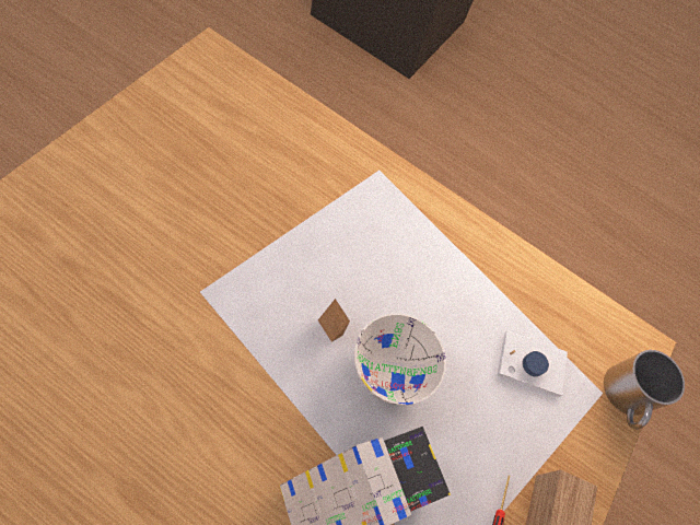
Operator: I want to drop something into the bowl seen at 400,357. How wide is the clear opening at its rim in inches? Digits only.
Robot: 5.2
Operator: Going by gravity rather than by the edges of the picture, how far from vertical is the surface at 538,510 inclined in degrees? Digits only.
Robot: 0
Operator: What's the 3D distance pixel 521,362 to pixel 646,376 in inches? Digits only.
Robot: 8.9
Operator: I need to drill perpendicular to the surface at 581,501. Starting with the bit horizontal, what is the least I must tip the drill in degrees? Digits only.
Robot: 90
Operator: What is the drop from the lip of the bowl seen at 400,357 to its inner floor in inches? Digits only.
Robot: 2.4
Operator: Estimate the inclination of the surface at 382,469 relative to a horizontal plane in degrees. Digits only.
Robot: 24
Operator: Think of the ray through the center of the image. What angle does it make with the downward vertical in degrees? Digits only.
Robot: 28
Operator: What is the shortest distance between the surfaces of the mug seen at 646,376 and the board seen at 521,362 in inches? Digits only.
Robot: 2.9
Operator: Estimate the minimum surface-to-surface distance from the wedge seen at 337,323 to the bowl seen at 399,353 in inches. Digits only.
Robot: 0.9
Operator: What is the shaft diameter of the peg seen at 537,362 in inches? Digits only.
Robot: 1.5
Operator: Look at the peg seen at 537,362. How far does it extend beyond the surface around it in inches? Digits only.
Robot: 0.6
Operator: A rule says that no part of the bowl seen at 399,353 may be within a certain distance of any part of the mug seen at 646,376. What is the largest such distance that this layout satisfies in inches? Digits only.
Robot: 11.6
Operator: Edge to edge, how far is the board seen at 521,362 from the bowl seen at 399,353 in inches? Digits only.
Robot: 4.6
